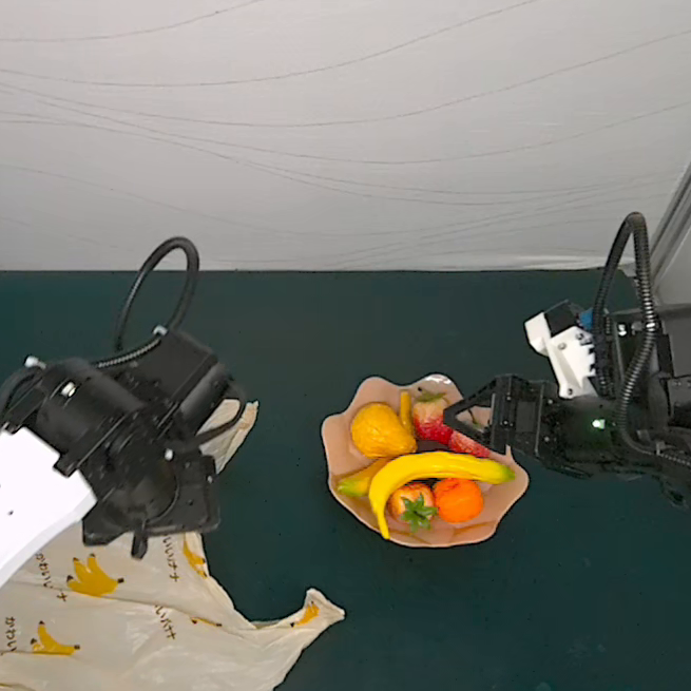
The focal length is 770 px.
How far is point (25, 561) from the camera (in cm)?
47.5
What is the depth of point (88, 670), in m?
0.776
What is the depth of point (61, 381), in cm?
49.1
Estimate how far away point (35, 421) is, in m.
0.486
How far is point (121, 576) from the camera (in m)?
0.864
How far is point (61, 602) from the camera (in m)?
0.828
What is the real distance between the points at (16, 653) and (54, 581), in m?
0.081
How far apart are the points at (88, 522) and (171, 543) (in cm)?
37.9
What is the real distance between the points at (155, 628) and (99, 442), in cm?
42.0
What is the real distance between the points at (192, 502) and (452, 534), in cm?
41.4
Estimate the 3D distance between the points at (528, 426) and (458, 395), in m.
0.382
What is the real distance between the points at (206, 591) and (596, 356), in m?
0.471
